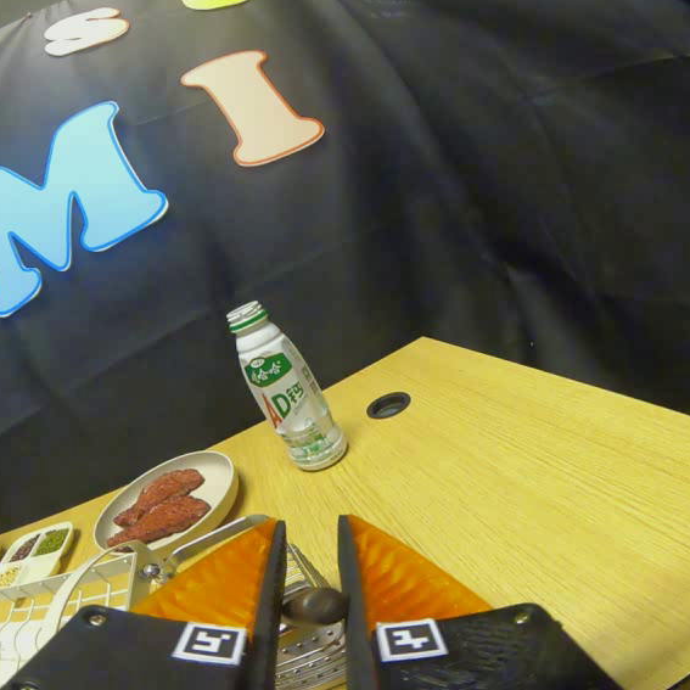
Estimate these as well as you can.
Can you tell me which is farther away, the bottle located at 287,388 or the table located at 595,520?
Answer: The bottle is farther.
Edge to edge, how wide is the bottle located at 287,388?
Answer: The bottle located at 287,388: about 2.3 inches.
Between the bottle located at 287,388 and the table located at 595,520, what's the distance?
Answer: Close to 10.6 inches.
